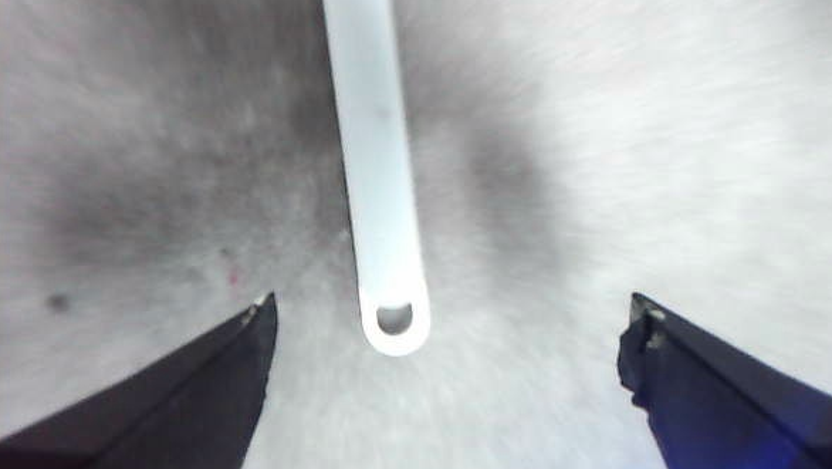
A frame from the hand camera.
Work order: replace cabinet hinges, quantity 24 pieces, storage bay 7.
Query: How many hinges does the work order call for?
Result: 24 pieces
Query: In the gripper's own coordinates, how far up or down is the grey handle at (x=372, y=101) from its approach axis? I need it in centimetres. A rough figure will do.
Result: 3 up
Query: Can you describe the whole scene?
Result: A pale, flat strip with a rounded end and a hole in it reaches down from the top of the picture. Two dark gripper fingers come in from the lower left and lower right corners, on either side of its end. The background is a blurry grey and white surface with darker shadowy patches and a small reddish spot on the left.
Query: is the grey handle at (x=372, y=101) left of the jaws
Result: Yes.
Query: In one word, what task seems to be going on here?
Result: Grasping
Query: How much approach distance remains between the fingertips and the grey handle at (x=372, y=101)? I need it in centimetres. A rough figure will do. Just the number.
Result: 7
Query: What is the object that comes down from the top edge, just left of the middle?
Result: A flat, pale handle-like strip
